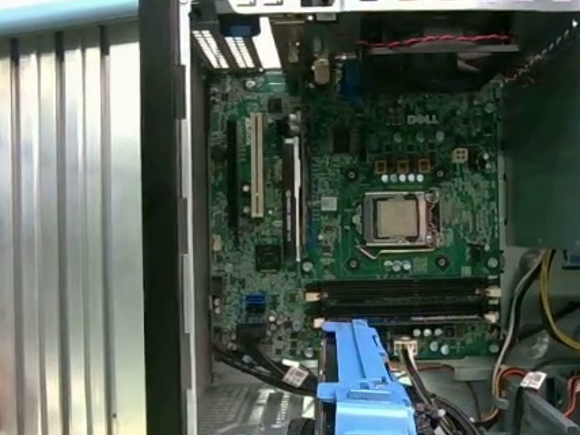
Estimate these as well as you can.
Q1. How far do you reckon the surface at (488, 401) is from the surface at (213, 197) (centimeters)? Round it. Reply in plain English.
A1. Best guess: 29 cm.

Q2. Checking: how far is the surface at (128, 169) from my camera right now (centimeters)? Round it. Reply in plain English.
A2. About 48 cm from the camera.

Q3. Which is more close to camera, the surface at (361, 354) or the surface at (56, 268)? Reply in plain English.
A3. The surface at (361, 354) is in front.

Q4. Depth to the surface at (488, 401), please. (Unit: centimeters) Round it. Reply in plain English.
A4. 45 cm.

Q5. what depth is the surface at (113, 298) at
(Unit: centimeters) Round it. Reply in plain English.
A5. That's 48 cm.

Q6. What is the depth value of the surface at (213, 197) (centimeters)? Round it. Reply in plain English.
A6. 46 cm.

